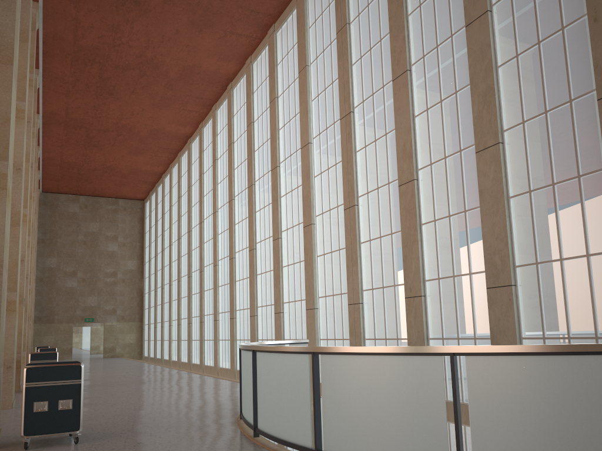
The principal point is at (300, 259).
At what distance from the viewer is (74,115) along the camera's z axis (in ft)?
118

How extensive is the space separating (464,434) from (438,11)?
11918 mm

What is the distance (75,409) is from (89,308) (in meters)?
48.2

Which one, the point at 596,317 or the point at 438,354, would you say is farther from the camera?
the point at 596,317

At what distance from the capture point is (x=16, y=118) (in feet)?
54.9

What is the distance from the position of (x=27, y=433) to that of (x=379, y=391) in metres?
6.80

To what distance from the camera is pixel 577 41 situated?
36.4 ft

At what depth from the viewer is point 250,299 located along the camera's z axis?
27526mm

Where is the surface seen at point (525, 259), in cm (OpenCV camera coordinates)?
(521, 1, 1208)

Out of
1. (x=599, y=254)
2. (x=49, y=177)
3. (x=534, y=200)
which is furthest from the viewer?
(x=49, y=177)

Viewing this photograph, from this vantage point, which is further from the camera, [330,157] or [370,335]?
[330,157]

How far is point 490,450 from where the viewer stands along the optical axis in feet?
19.9

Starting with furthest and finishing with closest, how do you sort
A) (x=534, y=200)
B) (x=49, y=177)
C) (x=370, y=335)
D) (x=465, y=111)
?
(x=49, y=177) → (x=370, y=335) → (x=465, y=111) → (x=534, y=200)

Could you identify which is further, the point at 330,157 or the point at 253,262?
the point at 253,262

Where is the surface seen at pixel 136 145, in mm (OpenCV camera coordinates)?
(-13240, -9167, 41919)

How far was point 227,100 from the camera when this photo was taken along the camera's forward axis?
3228 cm

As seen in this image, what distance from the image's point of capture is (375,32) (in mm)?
18031

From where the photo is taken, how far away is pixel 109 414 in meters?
13.7

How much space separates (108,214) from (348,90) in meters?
44.0

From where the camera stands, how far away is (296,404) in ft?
27.8

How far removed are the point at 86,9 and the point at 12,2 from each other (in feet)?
50.4

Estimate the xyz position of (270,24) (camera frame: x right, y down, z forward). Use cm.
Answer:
(-155, -1177, 2608)

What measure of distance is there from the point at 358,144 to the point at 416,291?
627 cm
